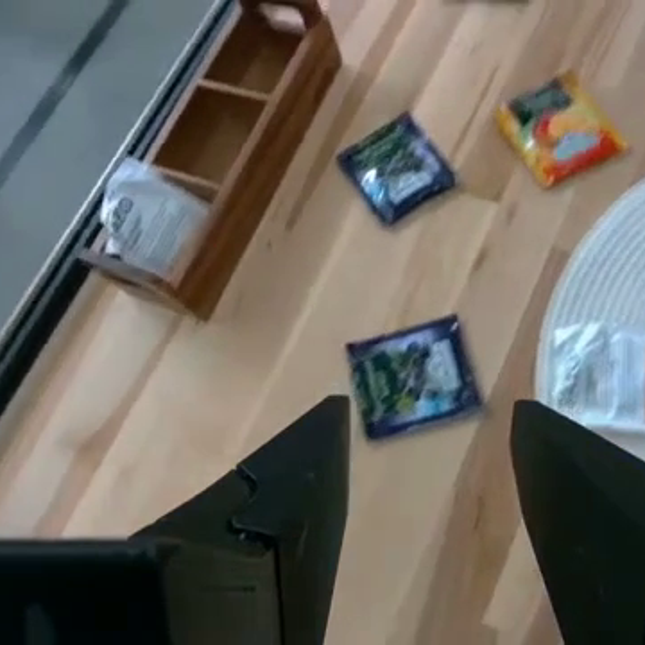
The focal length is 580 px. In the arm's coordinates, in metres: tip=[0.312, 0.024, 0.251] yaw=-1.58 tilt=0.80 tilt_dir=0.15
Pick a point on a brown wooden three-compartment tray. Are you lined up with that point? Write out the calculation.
Brown wooden three-compartment tray: pixel (235, 128)
Going straight down, the gripper lands at: (479, 542)
Gap right in the image ≈ -0.170 m
Gap up in the image ≈ 0.304 m
Image right, in the arm's axes = (cos(yaw), sin(yaw)) = (cos(-1.58), sin(-1.58)) = (-0.009, -1.000)
Image up, in the arm's axes = (-sin(yaw), cos(yaw)) = (1.000, -0.009)
Move = gap right × image right + gap up × image up = -0.170 × (-0.009, -1.000) + 0.304 × (1.000, -0.009) = (0.306, 0.167) m
Target = tip + move = (0.312, 0.024) + (0.306, 0.167) = (0.618, 0.191) m
Distance to move = √(0.306² + 0.167²) = 0.349 m
Lined up (within 0.02 m)? 0.349 ≥ 0.02, so no
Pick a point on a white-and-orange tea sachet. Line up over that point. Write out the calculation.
White-and-orange tea sachet: pixel (626, 369)
Going straight down, the gripper lands at: (479, 542)
Gap right in the image ≈ 0.092 m
Gap up in the image ≈ 0.094 m
Image right, in the arm's axes = (cos(yaw), sin(yaw)) = (cos(-1.58), sin(-1.58)) = (-0.009, -1.000)
Image up, in the arm's axes = (-sin(yaw), cos(yaw)) = (1.000, -0.009)
Move = gap right × image right + gap up × image up = 0.092 × (-0.009, -1.000) + 0.094 × (1.000, -0.009) = (0.093, -0.093) m
Target = tip + move = (0.312, 0.024) + (0.093, -0.093) = (0.405, -0.069) m
Distance to move = √(0.093² + (-0.093)²) = 0.132 m
Lined up already (within 0.02 m)? 0.132 ≥ 0.02, so no
